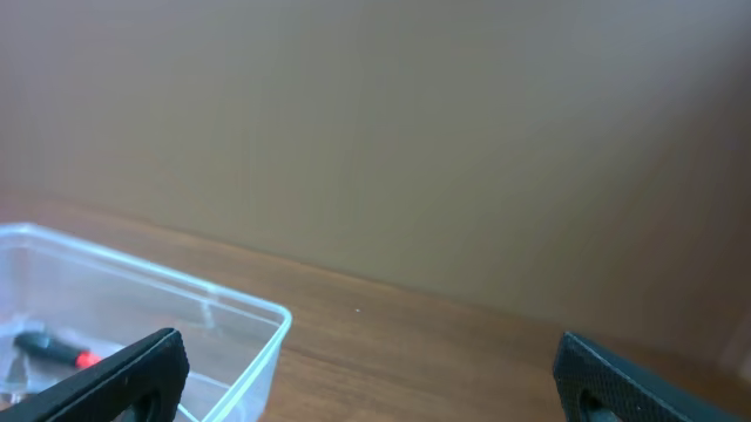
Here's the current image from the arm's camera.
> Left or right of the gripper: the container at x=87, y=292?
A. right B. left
B
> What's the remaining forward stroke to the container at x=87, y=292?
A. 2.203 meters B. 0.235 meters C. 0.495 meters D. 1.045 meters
B
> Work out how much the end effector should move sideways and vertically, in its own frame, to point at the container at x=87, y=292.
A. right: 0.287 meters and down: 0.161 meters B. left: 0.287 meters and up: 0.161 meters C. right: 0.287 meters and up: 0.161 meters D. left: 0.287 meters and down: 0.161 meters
D
